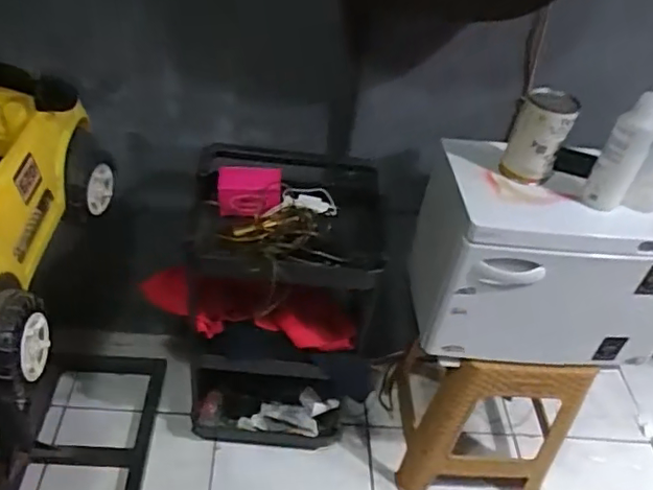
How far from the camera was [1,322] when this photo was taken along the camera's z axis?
29.35 inches

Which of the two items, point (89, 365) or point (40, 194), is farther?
point (89, 365)

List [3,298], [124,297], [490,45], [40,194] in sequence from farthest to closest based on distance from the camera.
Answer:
[124,297] > [490,45] > [40,194] > [3,298]

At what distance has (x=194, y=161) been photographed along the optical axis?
4.297ft

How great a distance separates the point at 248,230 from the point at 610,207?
25.25 inches

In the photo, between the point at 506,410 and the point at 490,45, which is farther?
the point at 506,410

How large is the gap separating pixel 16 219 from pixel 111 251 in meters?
0.642

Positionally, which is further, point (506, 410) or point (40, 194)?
point (506, 410)

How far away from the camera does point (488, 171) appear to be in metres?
1.103

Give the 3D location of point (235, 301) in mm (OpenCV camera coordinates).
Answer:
(-195, 121, 1239)

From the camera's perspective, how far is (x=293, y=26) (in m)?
1.296

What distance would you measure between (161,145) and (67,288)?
543 mm

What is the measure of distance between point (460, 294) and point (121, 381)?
0.974 metres

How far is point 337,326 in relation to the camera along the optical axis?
1.223 meters

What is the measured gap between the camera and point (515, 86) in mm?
1160

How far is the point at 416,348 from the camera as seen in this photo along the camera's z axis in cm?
166.3

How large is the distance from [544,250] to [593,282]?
0.132m

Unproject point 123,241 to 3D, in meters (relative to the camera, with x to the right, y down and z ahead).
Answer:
(-0.511, -0.006, 1.461)

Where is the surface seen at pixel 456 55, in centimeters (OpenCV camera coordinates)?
(22.6, -33.0, 109.8)

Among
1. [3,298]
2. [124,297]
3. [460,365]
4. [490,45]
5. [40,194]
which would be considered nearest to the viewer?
[3,298]

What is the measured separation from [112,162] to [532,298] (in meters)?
0.816

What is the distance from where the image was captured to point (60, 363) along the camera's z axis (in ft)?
5.120

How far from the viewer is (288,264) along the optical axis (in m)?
1.057
